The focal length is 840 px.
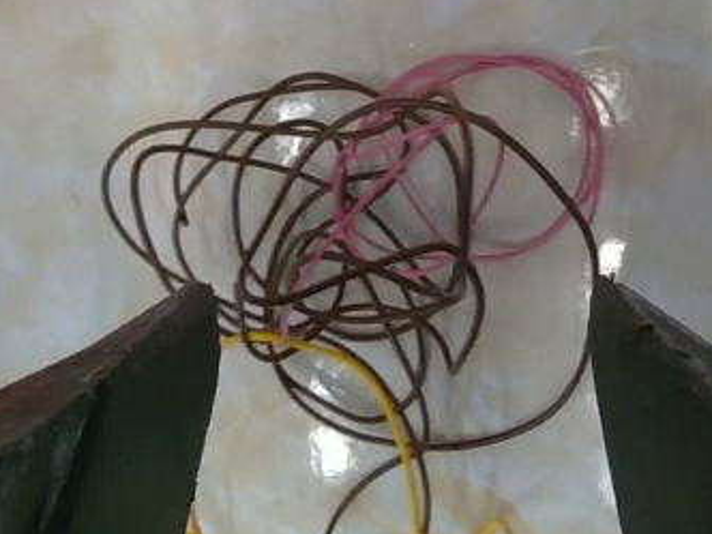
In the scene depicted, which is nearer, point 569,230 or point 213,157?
point 569,230

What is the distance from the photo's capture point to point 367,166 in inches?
8.28

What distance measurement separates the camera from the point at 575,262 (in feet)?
0.63

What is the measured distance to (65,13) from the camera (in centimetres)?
24.6

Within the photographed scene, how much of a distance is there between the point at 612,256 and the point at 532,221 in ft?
0.07

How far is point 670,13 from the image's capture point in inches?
6.73

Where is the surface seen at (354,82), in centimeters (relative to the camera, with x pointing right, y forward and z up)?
(0.0, 20.8, 4.6)

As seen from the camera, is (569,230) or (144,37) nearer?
(569,230)

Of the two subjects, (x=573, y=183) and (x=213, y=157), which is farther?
(x=213, y=157)

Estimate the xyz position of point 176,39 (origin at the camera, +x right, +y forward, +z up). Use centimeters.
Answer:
(-4.9, 23.0, 6.3)

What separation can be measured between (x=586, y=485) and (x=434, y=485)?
3.9cm

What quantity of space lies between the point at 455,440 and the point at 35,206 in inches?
5.78

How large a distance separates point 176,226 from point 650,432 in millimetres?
162

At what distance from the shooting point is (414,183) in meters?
0.20

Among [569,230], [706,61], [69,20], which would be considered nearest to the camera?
[706,61]

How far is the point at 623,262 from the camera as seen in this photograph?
0.19m

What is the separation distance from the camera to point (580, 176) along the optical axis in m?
0.19

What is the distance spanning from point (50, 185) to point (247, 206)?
0.233ft

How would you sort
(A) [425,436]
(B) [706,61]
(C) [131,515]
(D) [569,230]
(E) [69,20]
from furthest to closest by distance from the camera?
(E) [69,20], (A) [425,436], (D) [569,230], (B) [706,61], (C) [131,515]

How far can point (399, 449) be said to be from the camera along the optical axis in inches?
8.46

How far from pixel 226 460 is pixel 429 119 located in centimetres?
11.6

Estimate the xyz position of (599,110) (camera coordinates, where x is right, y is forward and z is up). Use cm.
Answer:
(5.4, 18.2, 3.5)

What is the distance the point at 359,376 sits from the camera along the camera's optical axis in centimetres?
22.3
